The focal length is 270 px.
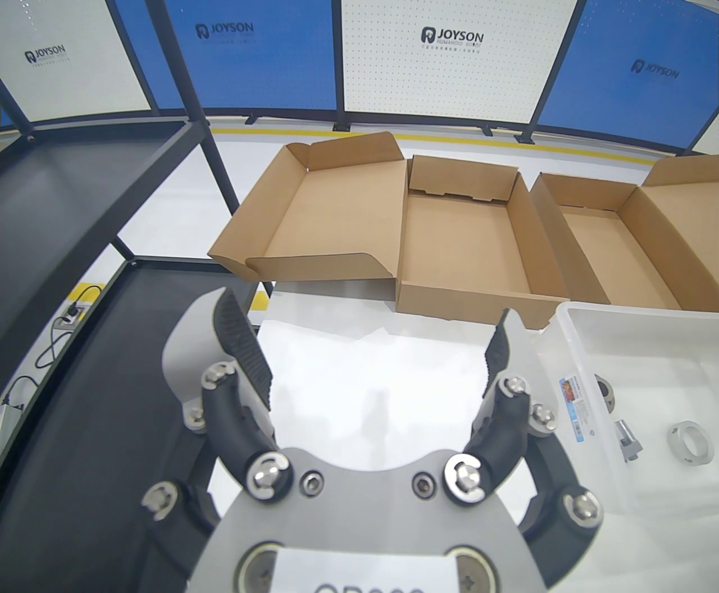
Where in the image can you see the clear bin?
(629, 310)

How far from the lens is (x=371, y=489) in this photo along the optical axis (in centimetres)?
6.0

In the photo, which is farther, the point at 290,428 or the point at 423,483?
the point at 290,428

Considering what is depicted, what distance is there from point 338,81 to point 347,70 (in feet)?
0.308

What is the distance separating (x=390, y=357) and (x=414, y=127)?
2192 mm

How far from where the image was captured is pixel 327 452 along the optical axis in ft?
0.933

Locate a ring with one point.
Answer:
(688, 442)

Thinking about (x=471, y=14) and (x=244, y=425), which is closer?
(x=244, y=425)

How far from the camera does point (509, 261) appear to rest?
441 millimetres

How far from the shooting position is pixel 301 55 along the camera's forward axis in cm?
167.8

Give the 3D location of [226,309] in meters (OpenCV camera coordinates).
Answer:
(-0.050, 0.005, 0.102)

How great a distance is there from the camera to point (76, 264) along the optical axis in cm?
24.2

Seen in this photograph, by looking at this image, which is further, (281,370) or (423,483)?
(281,370)

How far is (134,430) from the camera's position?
1.506ft

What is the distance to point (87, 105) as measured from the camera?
1.803 m

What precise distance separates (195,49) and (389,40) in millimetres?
1262

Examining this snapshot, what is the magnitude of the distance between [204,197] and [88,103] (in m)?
1.386

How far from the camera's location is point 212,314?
9.5 centimetres

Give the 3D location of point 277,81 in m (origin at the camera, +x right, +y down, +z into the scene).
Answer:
(-0.546, -1.498, 1.793)
